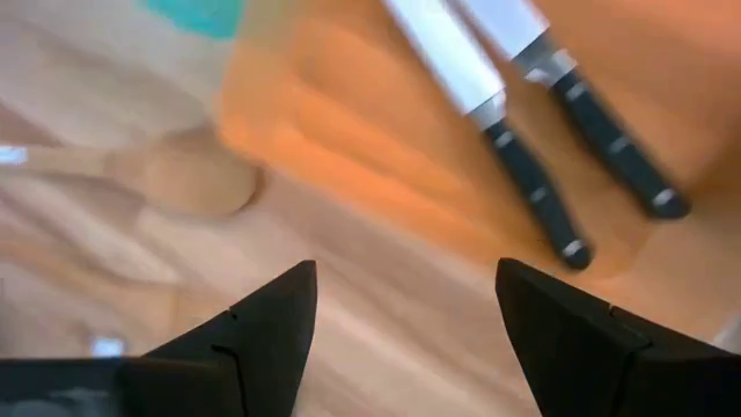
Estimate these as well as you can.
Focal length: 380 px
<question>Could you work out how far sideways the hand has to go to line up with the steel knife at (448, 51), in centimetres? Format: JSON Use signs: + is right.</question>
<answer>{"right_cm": 3.0}</answer>
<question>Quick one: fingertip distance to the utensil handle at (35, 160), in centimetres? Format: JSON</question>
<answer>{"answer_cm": 35.5}</answer>
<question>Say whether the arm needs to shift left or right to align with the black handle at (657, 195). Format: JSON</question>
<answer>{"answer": "right"}</answer>
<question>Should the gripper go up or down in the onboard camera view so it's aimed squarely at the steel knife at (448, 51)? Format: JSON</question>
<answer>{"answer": "up"}</answer>
